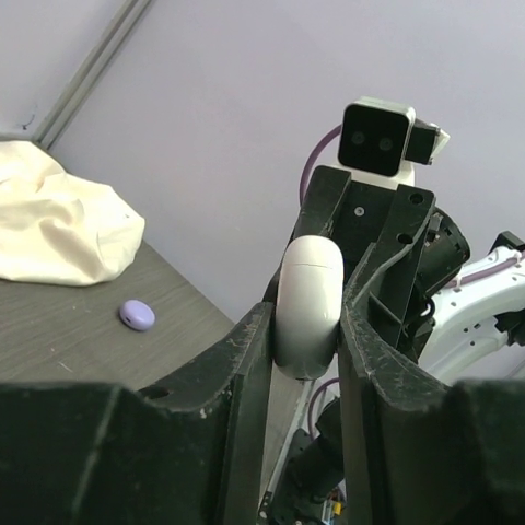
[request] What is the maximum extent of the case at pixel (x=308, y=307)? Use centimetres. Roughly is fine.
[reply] 5
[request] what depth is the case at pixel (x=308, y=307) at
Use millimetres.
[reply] 125
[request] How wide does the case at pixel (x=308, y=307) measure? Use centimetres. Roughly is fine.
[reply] 2
